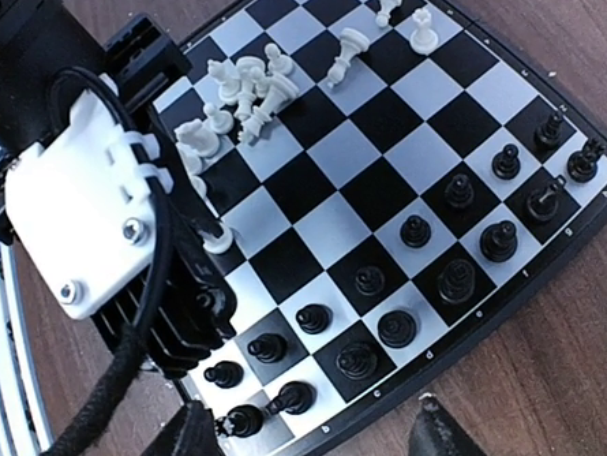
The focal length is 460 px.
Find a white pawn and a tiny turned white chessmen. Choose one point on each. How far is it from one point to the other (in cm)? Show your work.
White pawn: pixel (424, 40), depth ≈ 26.8 cm
Tiny turned white chessmen: pixel (355, 41), depth ≈ 26.8 cm
Offset across the image ≈ 4.3 cm
Depth offset = 26.8 − 26.8 = 0.0 cm
Distance = √(offset across the image² + depth offset²) = √(4.3² + 0.0²) = 4.3 cm
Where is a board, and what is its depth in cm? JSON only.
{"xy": [364, 153], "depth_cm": 25.8}
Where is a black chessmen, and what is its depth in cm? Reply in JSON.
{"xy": [501, 235], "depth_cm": 20.4}
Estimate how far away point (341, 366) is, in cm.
20.9
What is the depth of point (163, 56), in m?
0.150
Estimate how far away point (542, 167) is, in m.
0.227
